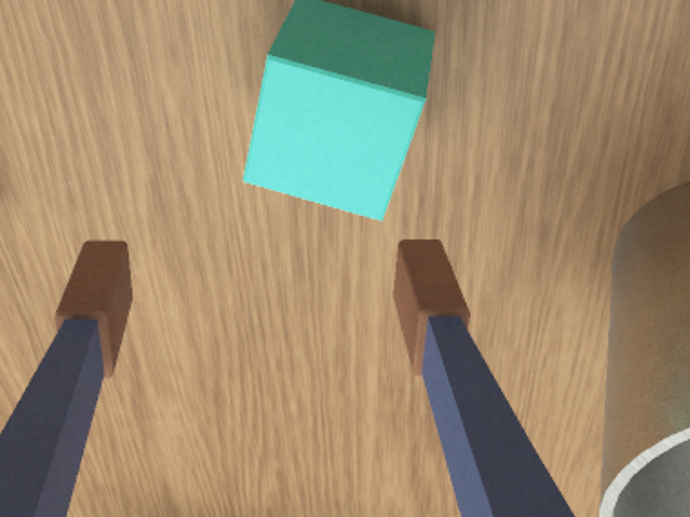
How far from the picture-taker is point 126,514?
1.419 feet

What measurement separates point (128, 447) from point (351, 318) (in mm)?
157

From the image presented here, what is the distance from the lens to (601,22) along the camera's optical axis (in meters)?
0.216

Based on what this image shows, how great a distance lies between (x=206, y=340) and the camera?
1.074 ft

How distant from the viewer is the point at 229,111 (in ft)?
0.826

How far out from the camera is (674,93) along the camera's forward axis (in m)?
0.227

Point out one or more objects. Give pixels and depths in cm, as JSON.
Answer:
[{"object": "cube", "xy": [338, 106], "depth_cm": 19.8}]

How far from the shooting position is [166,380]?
1.146 ft

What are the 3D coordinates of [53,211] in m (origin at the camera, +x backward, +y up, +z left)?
(-0.292, 0.018, 0.113)

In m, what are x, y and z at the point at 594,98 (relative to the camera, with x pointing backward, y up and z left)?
(-0.231, 0.047, -0.072)

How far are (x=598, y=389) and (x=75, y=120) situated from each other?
219 millimetres

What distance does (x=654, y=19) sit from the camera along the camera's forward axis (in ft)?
0.701

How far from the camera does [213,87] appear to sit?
24.7 cm
